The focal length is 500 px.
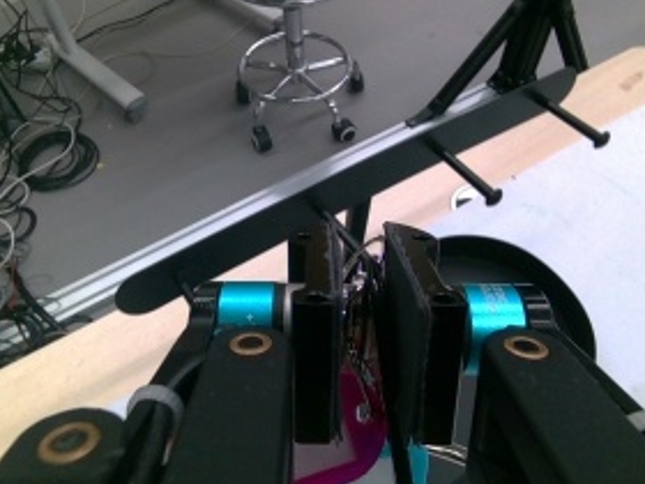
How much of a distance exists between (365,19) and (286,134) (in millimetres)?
646

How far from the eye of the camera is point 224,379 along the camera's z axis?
0.206 ft

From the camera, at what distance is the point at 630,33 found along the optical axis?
5.666ft

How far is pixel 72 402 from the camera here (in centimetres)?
37.0

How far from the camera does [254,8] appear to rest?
177.4 cm

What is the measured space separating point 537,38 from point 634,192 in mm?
1076

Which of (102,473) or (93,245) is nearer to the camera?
(102,473)

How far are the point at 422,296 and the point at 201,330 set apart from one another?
3.6 cm

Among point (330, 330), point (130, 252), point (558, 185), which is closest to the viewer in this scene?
point (330, 330)

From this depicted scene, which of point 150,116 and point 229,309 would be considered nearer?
point 229,309

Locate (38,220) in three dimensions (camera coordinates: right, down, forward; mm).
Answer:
(-751, -58, 1296)

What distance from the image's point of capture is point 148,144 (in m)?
1.453

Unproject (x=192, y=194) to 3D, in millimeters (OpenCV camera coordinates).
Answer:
(-351, -127, 1337)

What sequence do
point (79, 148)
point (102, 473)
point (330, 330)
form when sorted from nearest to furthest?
point (102, 473) < point (330, 330) < point (79, 148)

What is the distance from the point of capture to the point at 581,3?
1.842 metres

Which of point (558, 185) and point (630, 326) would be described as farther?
point (558, 185)

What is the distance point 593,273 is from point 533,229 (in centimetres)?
5.9

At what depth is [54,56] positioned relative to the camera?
1675 mm

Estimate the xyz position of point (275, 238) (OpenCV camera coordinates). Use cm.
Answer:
(-2.1, -0.1, 21.7)

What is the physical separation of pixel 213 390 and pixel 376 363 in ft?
0.155

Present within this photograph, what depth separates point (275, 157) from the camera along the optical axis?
1.403 metres

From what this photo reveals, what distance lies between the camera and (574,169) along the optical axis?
1.565 feet

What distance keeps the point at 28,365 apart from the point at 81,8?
76.48 inches
